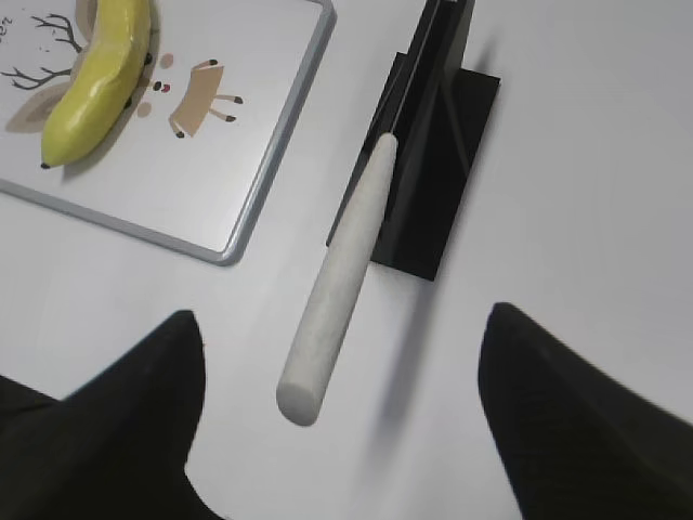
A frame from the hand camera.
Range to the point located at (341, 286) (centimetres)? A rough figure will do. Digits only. 22
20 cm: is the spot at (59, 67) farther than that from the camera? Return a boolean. True
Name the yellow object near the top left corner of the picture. It is a banana.
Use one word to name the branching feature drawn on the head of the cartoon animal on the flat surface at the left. Antlers
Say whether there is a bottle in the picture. No, there is no bottle.
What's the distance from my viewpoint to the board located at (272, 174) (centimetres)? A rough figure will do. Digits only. 39
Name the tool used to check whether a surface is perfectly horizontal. A spirit level
